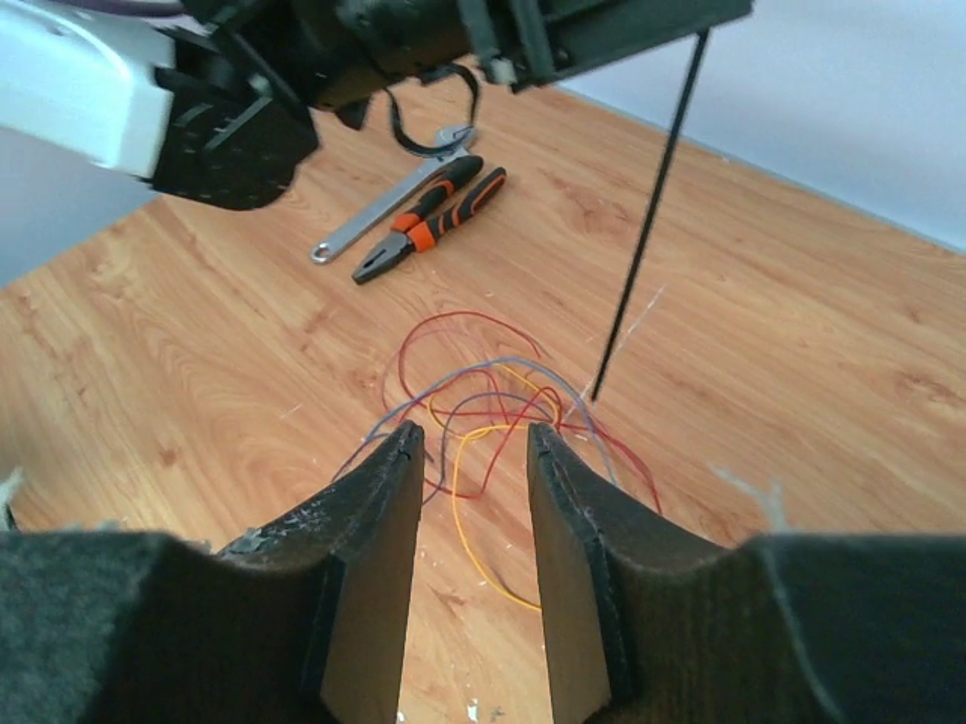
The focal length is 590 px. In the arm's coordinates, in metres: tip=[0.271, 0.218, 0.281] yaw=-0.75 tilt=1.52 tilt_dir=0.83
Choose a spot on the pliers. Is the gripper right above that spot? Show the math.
Pliers: pixel (414, 233)
Going straight down, the gripper lands at: (517, 653)
Error right in the image ~ -0.085 m
Error up in the image ~ 0.369 m
Image right, in the arm's axes = (cos(yaw), sin(yaw)) = (cos(-0.75), sin(-0.75)) = (0.732, -0.682)
Image up, in the arm's axes = (-sin(yaw), cos(yaw)) = (0.682, 0.732)
Move = error right * image right + error up * image up = -0.085 * (0.732, -0.682) + 0.369 * (0.682, 0.732) = (0.189, 0.328) m
Target = tip + move = (0.271, 0.218) + (0.189, 0.328) = (0.460, 0.546) m
Distance to move = sqrt(0.189**2 + 0.328**2) = 0.379 m
Lined up (within 0.02 m)? 0.379 >= 0.02, so no
